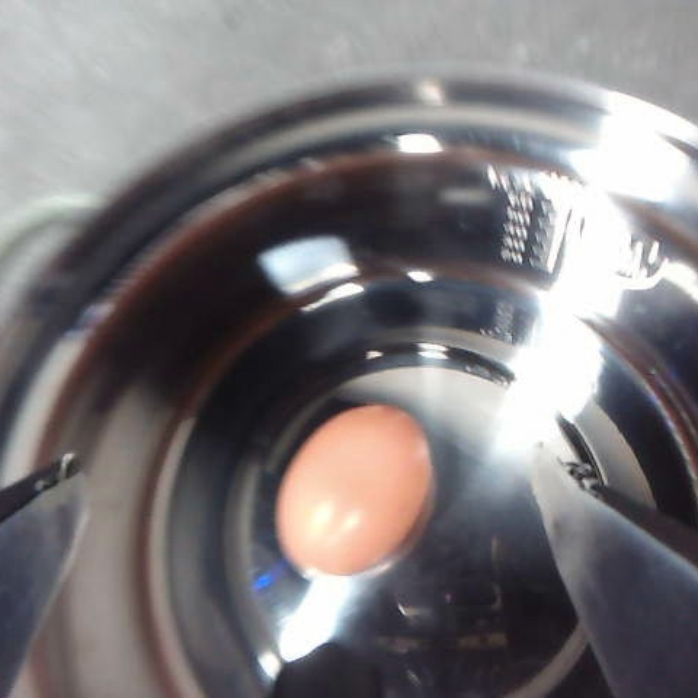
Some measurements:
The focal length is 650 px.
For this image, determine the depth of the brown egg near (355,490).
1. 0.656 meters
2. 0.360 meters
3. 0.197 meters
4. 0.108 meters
3
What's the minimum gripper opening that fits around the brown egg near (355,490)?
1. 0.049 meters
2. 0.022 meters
1
